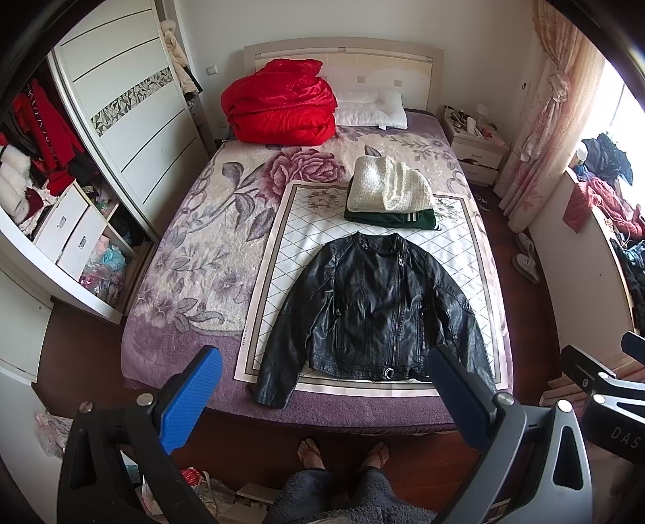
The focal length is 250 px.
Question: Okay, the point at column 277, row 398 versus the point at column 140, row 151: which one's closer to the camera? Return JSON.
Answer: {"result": "point at column 277, row 398"}

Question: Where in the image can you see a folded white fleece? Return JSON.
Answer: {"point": [389, 184]}

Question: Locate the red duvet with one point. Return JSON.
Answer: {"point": [282, 107]}

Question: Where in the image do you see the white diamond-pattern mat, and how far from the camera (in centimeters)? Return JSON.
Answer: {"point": [282, 258], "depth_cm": 85.2}

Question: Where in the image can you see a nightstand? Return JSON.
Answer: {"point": [478, 151]}

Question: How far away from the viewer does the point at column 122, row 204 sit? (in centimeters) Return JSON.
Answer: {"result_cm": 117.9}

